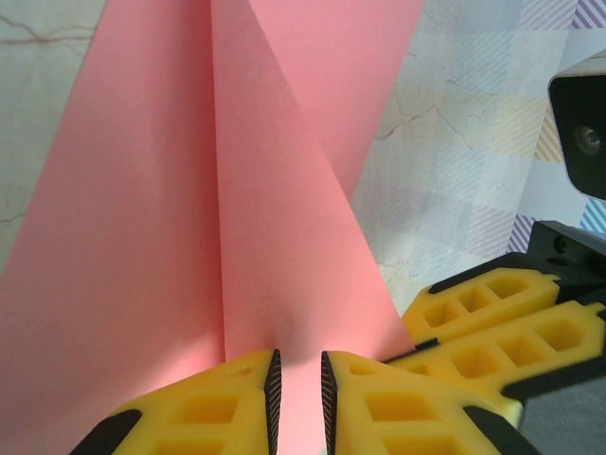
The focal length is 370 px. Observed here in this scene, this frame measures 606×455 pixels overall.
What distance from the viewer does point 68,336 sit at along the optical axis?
71mm

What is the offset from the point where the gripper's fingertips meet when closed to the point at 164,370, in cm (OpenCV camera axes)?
(-3.4, 0.0, 0.0)

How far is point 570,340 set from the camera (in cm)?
9.9

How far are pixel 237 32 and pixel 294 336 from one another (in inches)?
2.85

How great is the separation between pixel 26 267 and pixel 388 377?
0.226 ft

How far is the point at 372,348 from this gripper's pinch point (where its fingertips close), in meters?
0.026

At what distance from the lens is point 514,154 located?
1.280 ft

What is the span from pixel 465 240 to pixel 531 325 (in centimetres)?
22.9

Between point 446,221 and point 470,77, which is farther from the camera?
point 446,221

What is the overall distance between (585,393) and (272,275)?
3.04 inches

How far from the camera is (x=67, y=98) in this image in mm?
60

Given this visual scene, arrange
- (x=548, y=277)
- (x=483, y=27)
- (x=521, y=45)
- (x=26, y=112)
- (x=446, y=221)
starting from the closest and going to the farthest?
(x=26, y=112)
(x=548, y=277)
(x=483, y=27)
(x=446, y=221)
(x=521, y=45)

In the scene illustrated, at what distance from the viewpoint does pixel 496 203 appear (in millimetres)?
390

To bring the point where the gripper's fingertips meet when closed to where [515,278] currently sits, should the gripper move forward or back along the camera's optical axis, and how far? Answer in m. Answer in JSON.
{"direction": "forward", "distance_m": 0.029}

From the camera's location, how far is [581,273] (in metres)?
0.118

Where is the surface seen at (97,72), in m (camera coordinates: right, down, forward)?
(-0.034, -0.027, 0.063)

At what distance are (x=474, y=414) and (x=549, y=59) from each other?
47.4 centimetres

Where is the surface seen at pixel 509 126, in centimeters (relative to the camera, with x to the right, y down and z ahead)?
(19.2, -9.3, 33.4)

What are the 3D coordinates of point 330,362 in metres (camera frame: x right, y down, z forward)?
(0.007, 0.029, 0.080)

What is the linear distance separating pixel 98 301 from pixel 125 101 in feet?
0.130

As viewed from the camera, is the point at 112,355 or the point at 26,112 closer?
the point at 26,112

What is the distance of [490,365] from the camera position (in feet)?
0.327

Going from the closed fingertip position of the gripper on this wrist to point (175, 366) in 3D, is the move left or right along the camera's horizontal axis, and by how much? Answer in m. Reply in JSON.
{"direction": "left", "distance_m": 0.032}

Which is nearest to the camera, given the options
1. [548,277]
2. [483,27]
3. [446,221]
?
[548,277]

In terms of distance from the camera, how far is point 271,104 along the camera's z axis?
0.074 meters

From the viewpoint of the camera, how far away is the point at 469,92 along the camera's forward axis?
21.8 centimetres
